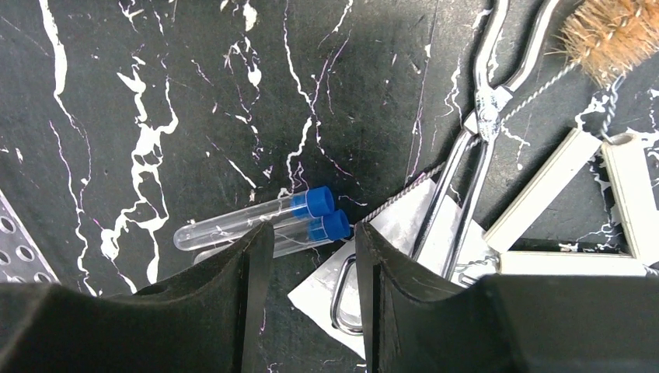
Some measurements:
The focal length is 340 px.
If I poke the tan brush at column 609, row 30 on its left side, will it slide toward the centre of the photo?
No
Which arrow key, right or left, moves a cursor on this image from the tan brush at column 609, row 30 toward the blue-capped vial at column 308, row 205?
Left
If this photo were flipped upside down, would the tan brush at column 609, row 30 appear below the blue-capped vial at column 308, row 205?
Yes
